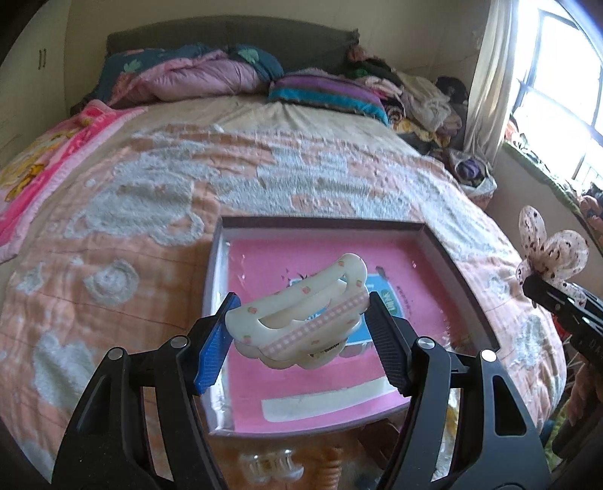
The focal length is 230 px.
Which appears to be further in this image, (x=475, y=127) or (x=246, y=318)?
(x=475, y=127)

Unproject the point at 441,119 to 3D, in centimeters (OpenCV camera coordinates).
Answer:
(100.6, -86.2, 127.5)

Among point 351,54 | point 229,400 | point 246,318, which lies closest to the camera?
point 246,318

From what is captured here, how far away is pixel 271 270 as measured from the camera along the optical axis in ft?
0.850

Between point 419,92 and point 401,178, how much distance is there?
136.4 centimetres

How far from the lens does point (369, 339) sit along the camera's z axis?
0.211 meters

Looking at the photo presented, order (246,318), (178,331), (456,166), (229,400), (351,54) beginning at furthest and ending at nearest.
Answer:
(351,54) → (456,166) → (178,331) → (229,400) → (246,318)

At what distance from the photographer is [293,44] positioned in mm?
1317

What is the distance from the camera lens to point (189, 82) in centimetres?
80.6

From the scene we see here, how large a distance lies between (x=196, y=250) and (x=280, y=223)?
10.8cm

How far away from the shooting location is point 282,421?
0.469 ft

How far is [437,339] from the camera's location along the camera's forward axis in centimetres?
21.6

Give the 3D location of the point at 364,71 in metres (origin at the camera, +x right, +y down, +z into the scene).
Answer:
(0.453, -1.208, 1.297)

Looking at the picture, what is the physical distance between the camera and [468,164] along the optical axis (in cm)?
118.5

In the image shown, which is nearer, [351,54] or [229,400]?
[229,400]

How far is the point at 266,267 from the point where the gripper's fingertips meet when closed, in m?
0.136

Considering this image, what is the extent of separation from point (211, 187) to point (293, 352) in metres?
0.321

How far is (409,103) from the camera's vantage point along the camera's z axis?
1309 millimetres

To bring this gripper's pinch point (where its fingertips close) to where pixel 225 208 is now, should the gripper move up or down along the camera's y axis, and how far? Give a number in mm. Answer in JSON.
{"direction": "up", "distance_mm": 81}

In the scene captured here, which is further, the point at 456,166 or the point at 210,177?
the point at 456,166

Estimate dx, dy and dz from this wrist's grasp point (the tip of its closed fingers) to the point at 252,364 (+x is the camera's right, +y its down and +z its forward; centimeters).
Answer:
(-4.2, 7.3, 4.7)

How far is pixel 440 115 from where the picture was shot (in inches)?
49.85

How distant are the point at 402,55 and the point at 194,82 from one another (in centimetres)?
184.4

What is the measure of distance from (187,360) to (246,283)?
0.177 m

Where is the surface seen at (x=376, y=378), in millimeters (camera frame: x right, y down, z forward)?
(70, 129, 180)

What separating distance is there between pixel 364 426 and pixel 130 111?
1167 millimetres

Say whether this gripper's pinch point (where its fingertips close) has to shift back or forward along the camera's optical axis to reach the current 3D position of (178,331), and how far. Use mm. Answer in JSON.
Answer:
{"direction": "forward", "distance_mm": 52}
